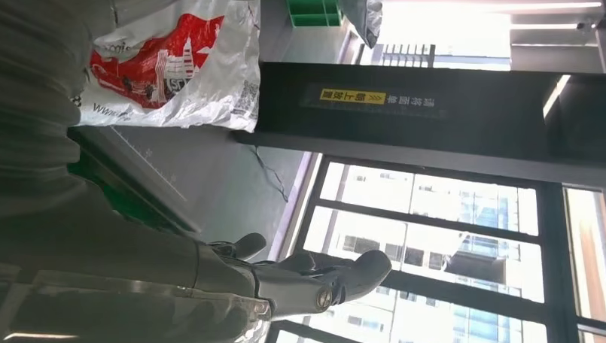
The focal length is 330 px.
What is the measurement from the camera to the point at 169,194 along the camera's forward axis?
1.238ft

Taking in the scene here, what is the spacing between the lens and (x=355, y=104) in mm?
519

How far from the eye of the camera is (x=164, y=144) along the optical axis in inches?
14.31

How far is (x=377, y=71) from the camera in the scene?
551 millimetres

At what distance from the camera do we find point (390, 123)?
0.484m

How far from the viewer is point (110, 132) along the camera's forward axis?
0.294m

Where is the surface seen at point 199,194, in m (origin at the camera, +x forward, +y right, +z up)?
(0.433, -0.139, -0.031)

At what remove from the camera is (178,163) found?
39.1 centimetres

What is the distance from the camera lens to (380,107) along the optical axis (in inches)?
19.85

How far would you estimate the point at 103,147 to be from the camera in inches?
11.68
